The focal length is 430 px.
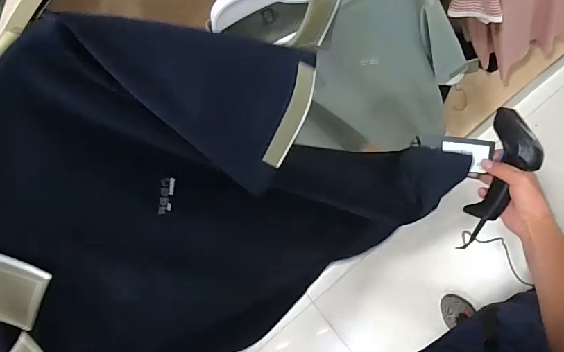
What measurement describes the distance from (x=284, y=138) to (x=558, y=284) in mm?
363

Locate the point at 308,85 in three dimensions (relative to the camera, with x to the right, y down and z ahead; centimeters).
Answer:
(1.9, -7.3, 33.7)

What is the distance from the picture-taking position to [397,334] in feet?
5.062

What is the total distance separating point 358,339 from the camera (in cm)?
166.2

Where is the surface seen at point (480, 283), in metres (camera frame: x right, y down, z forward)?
(0.662, 0.359, 1.283)

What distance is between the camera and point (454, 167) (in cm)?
56.5

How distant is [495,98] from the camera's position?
130.8 centimetres

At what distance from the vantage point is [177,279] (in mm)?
459

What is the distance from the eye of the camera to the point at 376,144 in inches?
45.18

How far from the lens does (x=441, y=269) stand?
4.500 ft

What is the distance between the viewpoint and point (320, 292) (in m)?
1.590

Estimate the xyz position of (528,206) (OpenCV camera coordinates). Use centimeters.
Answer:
(32.9, 3.5, 50.0)

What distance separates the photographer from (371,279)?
1.524 metres
